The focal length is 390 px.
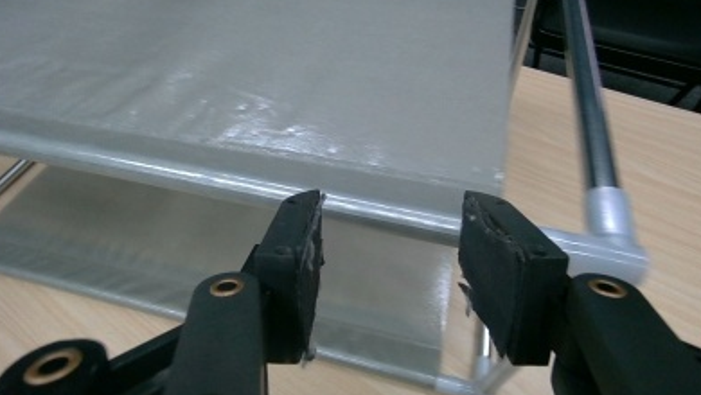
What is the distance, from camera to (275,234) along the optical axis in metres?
0.079

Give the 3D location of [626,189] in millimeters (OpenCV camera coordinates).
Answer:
(251, -7, 348)

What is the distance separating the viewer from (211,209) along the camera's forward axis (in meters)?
0.365

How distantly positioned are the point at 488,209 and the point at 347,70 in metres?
0.147

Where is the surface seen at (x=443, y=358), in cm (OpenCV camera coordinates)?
(6.4, 11.1, 26.9)

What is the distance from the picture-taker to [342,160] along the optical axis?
6.89 inches

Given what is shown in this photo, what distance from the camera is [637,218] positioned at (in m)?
0.327

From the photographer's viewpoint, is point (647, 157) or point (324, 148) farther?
point (647, 157)

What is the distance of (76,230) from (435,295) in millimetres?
327

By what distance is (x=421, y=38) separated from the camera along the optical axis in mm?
226

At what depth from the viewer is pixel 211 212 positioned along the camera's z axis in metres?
0.363

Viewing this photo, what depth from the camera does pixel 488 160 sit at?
17.1 cm

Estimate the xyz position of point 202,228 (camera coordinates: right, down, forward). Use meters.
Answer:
(-0.133, 0.028, 0.352)

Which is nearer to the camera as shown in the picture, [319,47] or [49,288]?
[319,47]

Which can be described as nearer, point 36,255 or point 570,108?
point 36,255

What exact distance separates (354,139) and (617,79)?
1.514m

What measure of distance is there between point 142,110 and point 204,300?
173 millimetres

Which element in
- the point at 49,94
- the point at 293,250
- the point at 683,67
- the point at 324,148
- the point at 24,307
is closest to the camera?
the point at 293,250

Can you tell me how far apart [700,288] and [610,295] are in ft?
1.041

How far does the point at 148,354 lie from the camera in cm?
6.3

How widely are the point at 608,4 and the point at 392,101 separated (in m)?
1.090

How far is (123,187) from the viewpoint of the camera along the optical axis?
1.286 ft

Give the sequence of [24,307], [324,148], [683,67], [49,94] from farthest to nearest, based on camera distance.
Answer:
1. [683,67]
2. [24,307]
3. [49,94]
4. [324,148]
